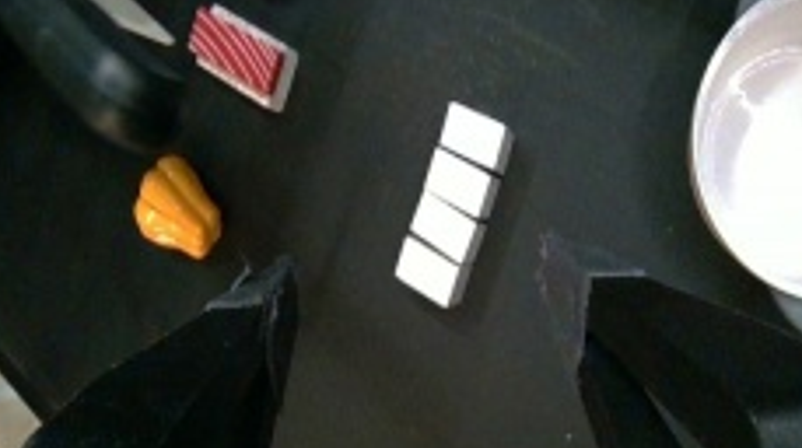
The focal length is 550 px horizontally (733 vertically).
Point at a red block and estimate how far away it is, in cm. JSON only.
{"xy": [246, 54], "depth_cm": 45.6}
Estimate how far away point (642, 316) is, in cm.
9.9
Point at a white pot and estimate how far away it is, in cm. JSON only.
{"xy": [786, 131], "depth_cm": 32.6}
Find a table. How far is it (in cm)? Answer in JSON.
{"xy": [365, 117], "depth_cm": 44.4}
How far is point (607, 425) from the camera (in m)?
0.115
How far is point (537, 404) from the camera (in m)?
0.384
